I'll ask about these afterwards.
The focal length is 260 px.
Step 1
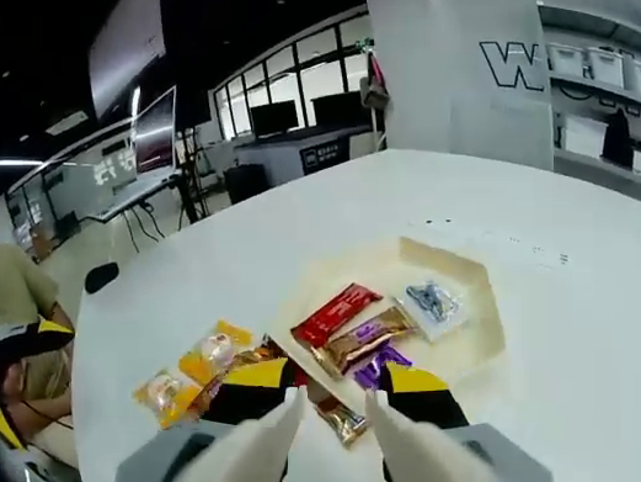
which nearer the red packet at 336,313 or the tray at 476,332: tray
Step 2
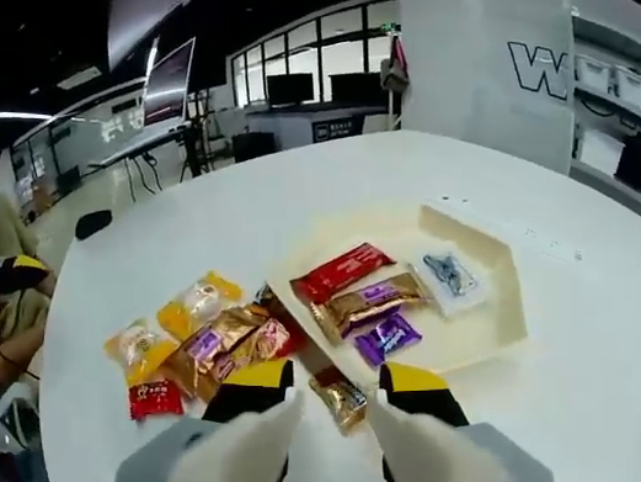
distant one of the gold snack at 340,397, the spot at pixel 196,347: spot at pixel 196,347
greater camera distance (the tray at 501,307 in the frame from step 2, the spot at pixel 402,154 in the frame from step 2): spot at pixel 402,154 in the frame from step 2
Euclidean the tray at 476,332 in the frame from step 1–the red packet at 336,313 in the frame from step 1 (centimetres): 13.2
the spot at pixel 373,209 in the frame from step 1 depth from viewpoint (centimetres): 50.2
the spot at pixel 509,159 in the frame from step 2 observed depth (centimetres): 64.7
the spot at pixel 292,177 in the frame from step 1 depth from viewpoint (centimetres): 231.1
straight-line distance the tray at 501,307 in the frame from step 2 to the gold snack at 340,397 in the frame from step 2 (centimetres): 14.1
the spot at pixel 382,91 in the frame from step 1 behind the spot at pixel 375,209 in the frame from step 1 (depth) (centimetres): 173.6
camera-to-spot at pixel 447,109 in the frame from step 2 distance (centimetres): 208.9
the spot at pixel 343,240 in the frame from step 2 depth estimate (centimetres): 26.8
